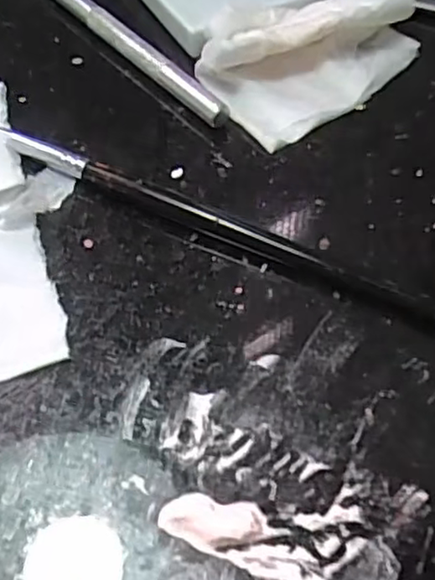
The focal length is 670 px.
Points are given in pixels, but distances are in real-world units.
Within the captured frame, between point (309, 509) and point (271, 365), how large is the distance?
0.034 metres

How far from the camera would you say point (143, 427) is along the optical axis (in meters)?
0.153

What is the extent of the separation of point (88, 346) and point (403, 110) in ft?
0.412

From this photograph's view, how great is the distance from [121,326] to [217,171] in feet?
0.190

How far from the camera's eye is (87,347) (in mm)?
164

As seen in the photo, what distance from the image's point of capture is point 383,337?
16.5 centimetres

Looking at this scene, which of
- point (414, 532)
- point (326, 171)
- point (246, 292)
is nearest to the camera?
point (414, 532)

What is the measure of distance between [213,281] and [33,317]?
0.045 meters

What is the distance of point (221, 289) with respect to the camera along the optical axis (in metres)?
0.173

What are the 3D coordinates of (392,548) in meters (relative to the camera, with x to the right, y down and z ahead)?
(0.036, 0.052, 0.138)

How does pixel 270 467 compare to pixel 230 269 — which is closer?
pixel 270 467

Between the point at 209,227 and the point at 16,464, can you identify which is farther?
the point at 209,227

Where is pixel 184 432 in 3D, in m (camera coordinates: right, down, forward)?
(-0.007, 0.032, 0.152)

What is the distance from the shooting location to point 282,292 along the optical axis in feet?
0.565

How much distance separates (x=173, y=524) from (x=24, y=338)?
2.27 inches

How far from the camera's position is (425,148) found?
202 millimetres

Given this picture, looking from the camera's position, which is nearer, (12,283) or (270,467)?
(270,467)

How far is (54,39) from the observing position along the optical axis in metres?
0.229

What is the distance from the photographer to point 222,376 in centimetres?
15.9

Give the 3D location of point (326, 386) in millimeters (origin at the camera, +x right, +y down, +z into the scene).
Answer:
(26, 23, 158)

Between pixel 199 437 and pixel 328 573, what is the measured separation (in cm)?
3.9

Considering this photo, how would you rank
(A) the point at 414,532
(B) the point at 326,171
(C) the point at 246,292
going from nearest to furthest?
(A) the point at 414,532 → (C) the point at 246,292 → (B) the point at 326,171
